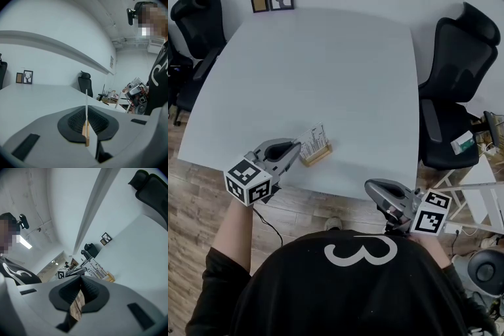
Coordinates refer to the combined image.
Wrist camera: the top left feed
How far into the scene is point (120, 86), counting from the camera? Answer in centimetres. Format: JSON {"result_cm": 201.3}
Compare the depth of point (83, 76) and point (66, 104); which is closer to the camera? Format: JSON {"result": "point (66, 104)"}
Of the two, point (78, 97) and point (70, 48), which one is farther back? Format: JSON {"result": "point (70, 48)"}
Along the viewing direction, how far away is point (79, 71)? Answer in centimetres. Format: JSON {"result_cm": 107.6}
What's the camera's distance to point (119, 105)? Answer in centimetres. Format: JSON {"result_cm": 100.7}
